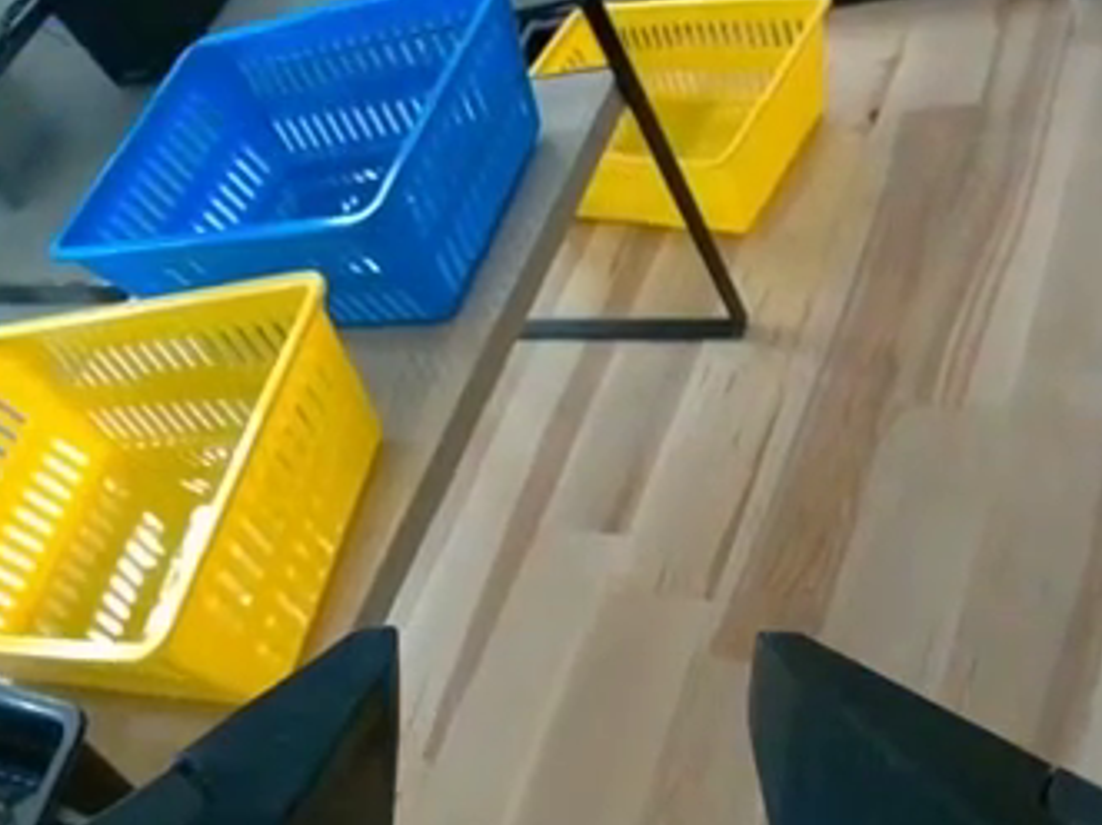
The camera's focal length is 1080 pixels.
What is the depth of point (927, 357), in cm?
43.6
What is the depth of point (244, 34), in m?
0.39
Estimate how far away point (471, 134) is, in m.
0.33
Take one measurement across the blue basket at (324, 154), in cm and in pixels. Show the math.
True size: about 16.3 cm
Opposite edges: (74, 216), (538, 127)
Size in the image = sqrt((538 - 74)^2 + (216 - 127)^2) = 472 px
